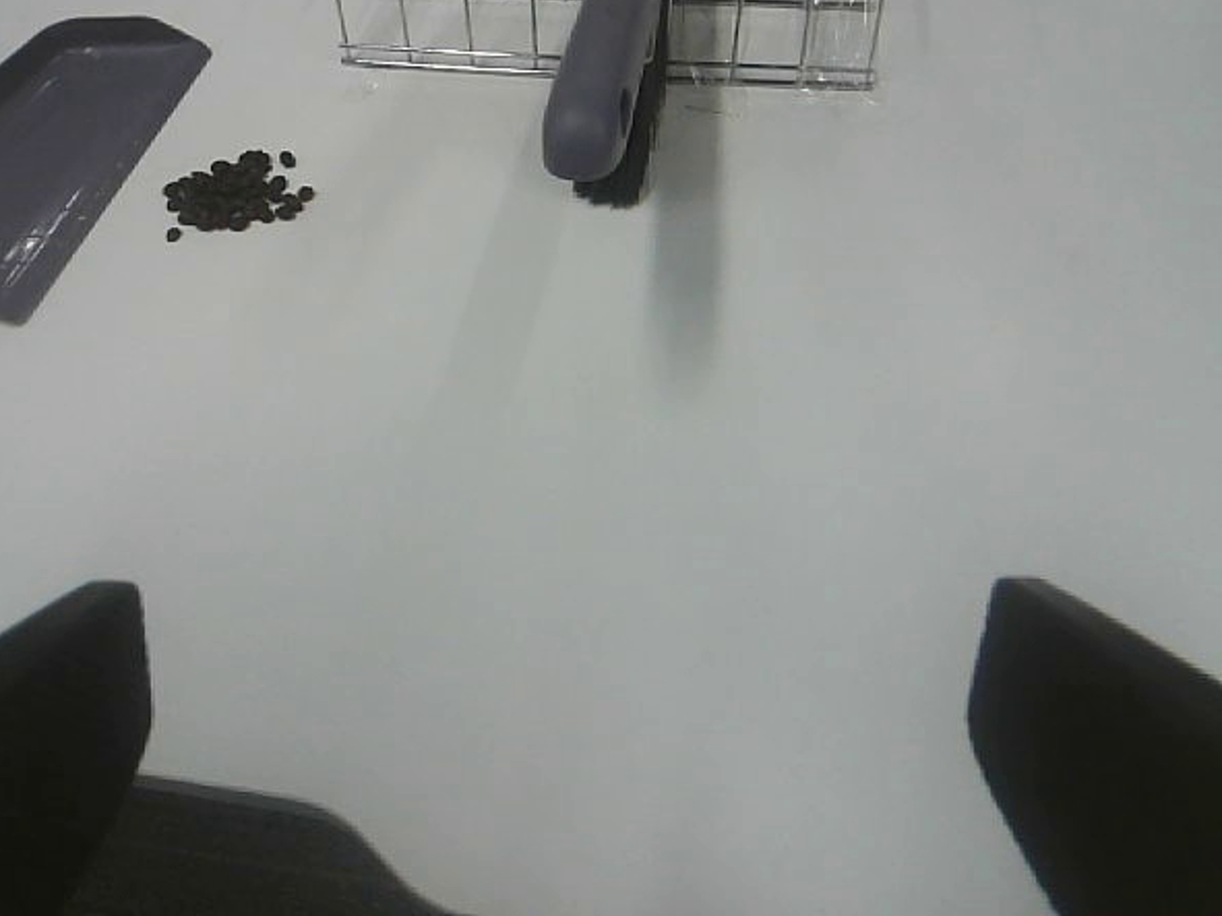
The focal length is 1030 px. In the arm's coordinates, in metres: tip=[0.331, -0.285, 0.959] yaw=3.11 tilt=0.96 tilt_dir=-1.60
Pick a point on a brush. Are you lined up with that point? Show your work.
Brush: pixel (602, 48)
Where the gripper would land if lowered vertically: below the image
Gap right in the image ≈ 0.019 m
Gap up in the image ≈ 0.250 m
Image right, in the arm's axes = (cos(yaw), sin(yaw)) = (cos(3.11), sin(3.11)) = (-1.000, 0.032)
Image up, in the arm's axes = (-sin(yaw), cos(yaw)) = (-0.032, -1.000)
Move = gap right × image right + gap up × image up = 0.019 × (-1.000, 0.032) + 0.250 × (-0.032, -1.000) = (-0.027, -0.249) m
Goal = tip + move = (0.331, -0.285) + (-0.027, -0.249) = (0.304, -0.534) m
Length of the move = √((-0.027)² + (-0.249)²) = 0.250 m
Lined up (within 0.02 m)? 0.250 ≥ 0.02, so no
